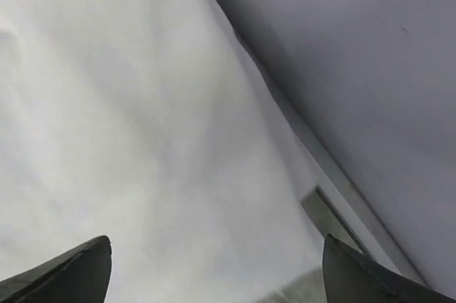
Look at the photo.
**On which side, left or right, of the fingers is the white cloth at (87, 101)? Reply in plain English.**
Easy: left.

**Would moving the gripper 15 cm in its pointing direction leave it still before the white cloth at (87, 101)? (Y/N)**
N

